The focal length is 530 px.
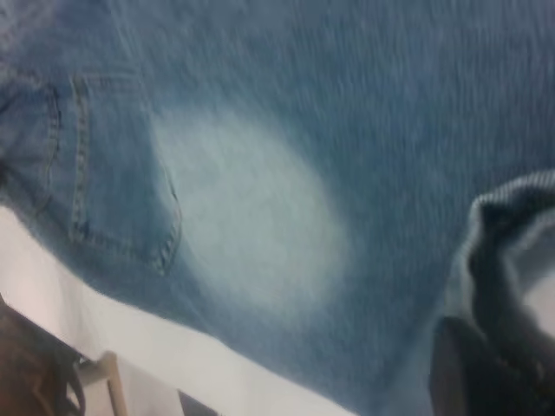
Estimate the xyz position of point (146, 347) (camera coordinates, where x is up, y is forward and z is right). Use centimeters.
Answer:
(-10.8, 42.5, -10.1)

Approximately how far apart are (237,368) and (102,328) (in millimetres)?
230

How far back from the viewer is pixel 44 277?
63.6 centimetres

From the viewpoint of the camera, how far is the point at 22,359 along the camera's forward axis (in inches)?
86.31

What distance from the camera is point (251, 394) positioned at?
1.022 ft

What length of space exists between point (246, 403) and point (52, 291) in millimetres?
386

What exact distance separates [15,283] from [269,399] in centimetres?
59.9

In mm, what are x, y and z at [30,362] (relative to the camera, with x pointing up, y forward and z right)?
(-618, 2195, -1000)

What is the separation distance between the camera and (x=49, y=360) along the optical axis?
222.6cm

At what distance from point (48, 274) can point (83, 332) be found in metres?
0.108

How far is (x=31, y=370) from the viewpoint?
218.0 centimetres

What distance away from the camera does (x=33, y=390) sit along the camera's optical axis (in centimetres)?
214.3

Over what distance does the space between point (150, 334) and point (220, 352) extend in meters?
0.104

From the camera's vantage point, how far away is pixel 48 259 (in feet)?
2.002

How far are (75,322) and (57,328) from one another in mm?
79

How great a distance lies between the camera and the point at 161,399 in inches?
56.58

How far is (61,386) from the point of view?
88.90 inches

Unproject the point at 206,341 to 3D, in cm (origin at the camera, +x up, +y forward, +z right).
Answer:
(-8.3, 34.5, -4.3)
